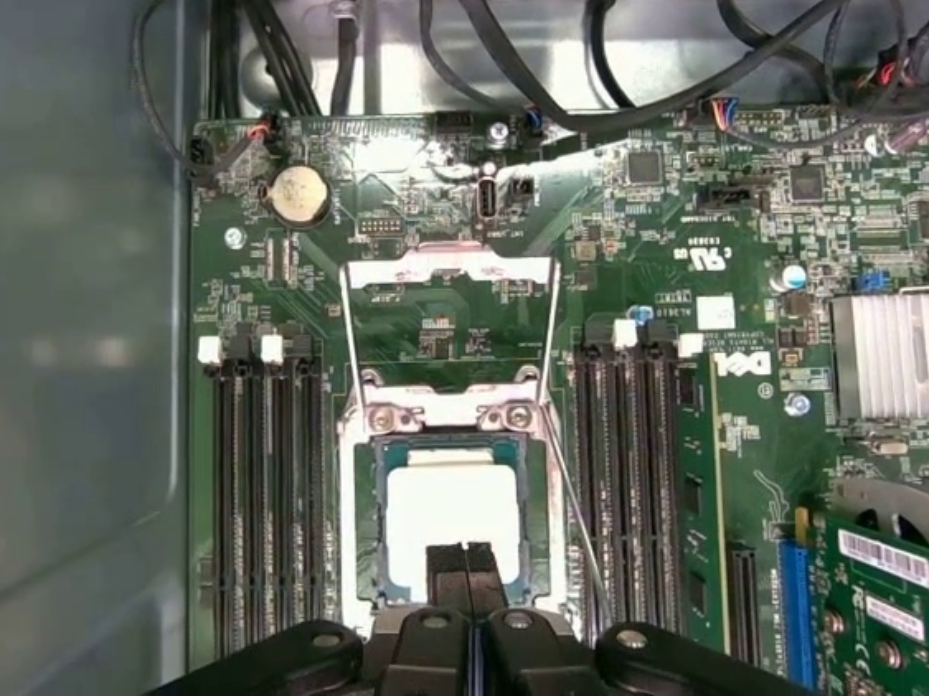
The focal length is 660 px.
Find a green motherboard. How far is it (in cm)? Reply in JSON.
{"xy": [431, 292], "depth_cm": 23.0}
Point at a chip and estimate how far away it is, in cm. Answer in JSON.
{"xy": [644, 164], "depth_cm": 23.3}
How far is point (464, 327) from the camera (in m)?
0.229
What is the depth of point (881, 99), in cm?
22.2
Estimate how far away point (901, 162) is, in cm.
23.3
